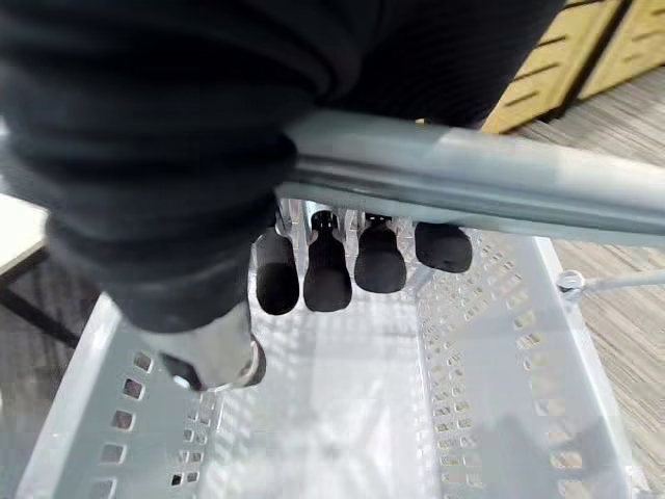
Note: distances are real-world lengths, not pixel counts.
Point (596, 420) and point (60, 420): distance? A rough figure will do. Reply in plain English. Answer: Around 23cm.
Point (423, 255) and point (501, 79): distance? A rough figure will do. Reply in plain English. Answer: Around 5cm.
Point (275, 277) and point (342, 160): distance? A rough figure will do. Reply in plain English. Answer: Around 6cm.
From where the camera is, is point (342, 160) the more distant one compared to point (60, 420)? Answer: No
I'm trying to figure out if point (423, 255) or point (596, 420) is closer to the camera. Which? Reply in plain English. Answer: Looks like point (423, 255).
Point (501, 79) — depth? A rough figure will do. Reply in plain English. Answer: Around 8cm.
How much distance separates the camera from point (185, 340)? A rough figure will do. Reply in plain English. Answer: About 7cm.
